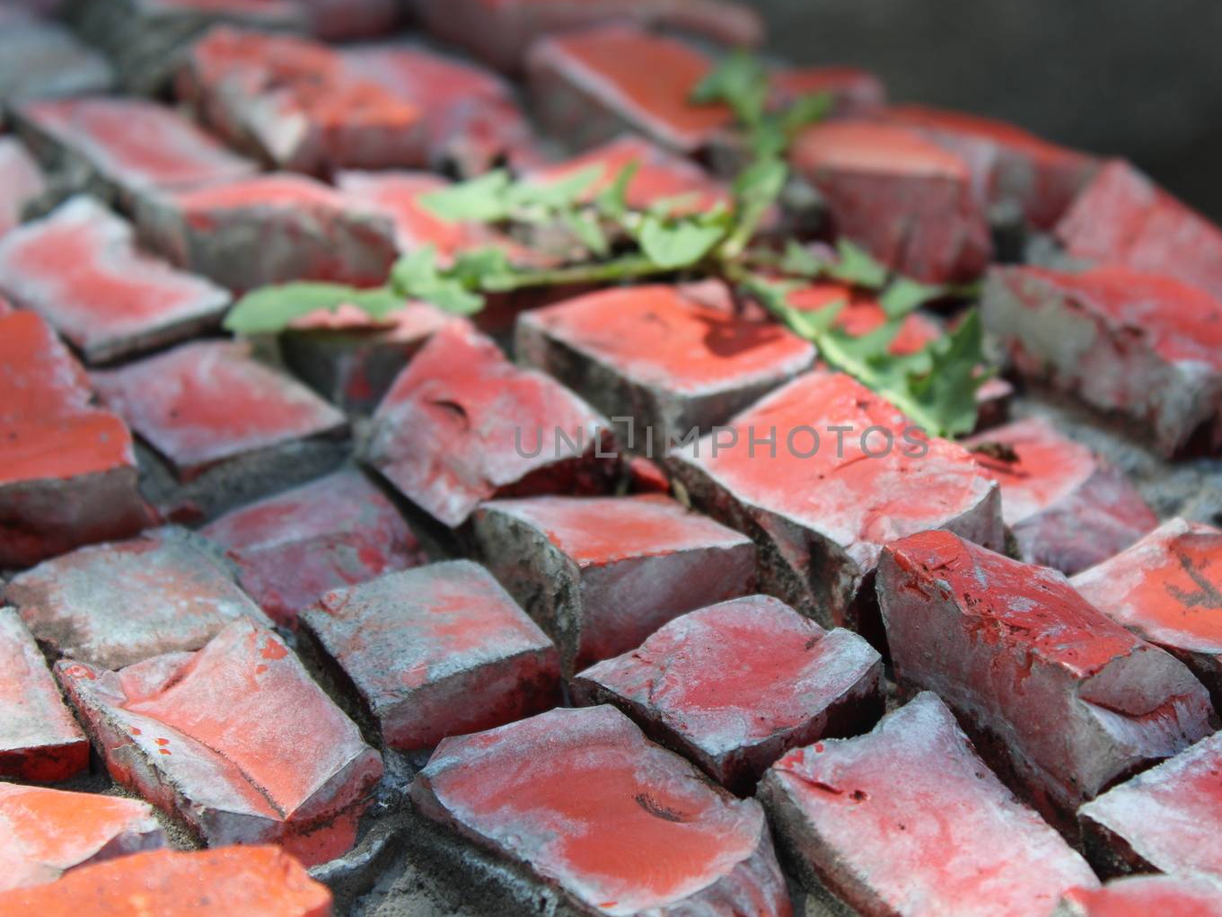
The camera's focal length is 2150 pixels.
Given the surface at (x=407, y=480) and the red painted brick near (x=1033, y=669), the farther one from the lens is the surface at (x=407, y=480).
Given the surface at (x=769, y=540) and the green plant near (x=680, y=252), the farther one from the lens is the green plant near (x=680, y=252).
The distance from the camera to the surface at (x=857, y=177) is 77.5 cm.
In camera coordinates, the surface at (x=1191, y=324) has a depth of 68.5 cm.
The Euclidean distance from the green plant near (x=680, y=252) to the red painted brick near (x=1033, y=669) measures 22.9 cm.
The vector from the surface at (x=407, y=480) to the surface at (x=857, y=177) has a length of 21.8 cm.
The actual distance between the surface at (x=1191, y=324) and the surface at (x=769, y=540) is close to 17.0 cm.
